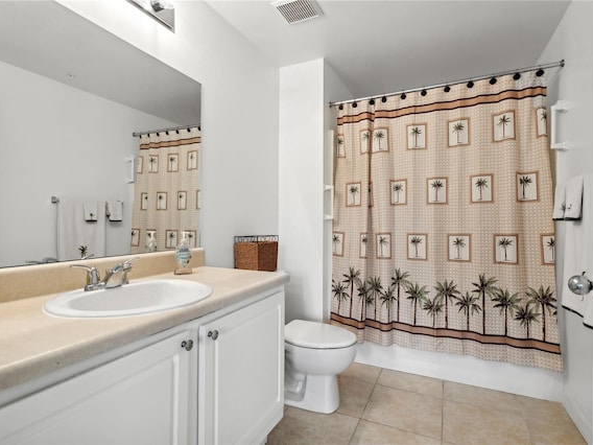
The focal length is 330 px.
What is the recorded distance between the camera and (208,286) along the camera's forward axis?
1265 millimetres

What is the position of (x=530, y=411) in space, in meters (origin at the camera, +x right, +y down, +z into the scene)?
(1.38, 1.11, 1.91)

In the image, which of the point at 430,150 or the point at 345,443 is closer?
the point at 345,443

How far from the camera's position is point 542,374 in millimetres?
2049

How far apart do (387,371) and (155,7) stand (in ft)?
8.76

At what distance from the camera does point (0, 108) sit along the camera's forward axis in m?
1.08

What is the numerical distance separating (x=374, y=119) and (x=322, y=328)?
1570mm

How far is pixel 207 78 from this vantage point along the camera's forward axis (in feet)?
6.34

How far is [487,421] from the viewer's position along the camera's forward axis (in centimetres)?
180

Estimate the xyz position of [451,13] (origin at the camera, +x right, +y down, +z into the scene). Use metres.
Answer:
(0.93, -1.26, 1.96)

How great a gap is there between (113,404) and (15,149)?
0.92 m

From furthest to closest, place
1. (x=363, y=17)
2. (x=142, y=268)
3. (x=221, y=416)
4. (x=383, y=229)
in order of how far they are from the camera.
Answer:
1. (x=383, y=229)
2. (x=363, y=17)
3. (x=142, y=268)
4. (x=221, y=416)

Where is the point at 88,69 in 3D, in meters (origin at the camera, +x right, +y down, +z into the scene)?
(-0.85, -0.63, 1.34)

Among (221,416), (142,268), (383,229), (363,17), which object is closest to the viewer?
(221,416)

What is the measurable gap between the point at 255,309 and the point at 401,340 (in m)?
1.46

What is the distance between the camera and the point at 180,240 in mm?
1745

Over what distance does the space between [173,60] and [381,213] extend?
1.65 meters

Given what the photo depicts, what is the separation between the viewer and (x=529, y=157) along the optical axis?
201cm

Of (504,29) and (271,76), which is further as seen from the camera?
(271,76)

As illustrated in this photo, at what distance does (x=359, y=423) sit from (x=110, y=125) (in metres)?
1.95

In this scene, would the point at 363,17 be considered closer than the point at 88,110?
No

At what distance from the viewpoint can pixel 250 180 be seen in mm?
2309

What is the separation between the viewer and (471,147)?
2.18m
